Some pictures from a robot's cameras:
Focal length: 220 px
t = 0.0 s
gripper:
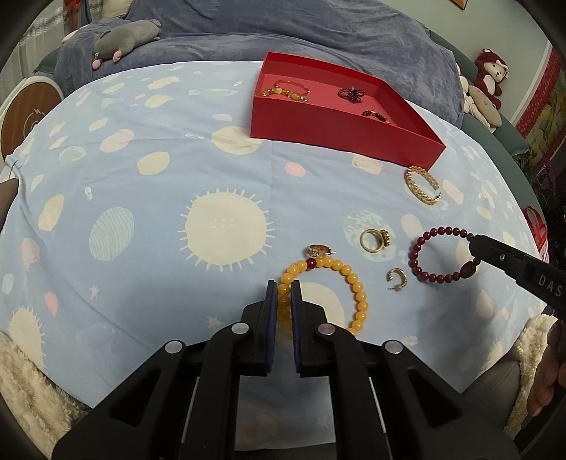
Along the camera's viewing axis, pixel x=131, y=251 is 12.8 centimetres out.
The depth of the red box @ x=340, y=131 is 20.5 centimetres.
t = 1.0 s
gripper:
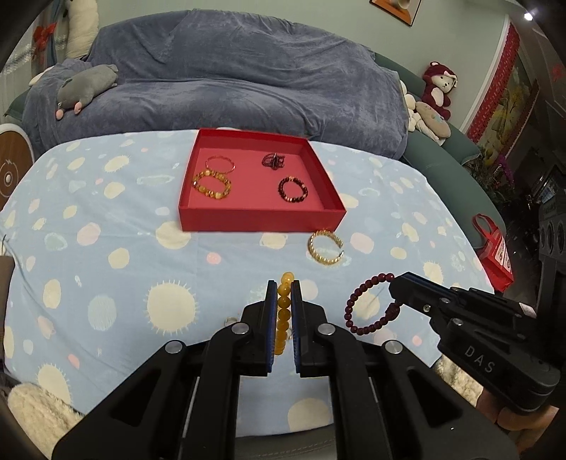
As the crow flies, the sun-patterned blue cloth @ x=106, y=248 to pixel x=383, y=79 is 166.1 centimetres.
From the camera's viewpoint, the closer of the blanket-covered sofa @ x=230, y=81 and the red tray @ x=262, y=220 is the red tray.
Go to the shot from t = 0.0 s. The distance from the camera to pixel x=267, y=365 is 6.6 centimetres.
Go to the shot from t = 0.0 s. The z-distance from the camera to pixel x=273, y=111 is 18.7 centimetres.
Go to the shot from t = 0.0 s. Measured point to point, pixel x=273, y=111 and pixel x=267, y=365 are 20.1 centimetres apart.
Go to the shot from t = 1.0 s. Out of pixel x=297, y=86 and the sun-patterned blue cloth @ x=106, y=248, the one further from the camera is pixel x=297, y=86.
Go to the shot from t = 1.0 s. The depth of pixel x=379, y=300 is 28.8 centimetres.
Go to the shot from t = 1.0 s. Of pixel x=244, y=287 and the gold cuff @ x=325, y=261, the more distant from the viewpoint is the gold cuff @ x=325, y=261.
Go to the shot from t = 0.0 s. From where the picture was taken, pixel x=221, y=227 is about 15.3 centimetres away.
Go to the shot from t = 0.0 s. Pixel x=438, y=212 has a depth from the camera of 20.9 centimetres.
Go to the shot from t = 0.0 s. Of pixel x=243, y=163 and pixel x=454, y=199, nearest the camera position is pixel x=243, y=163.
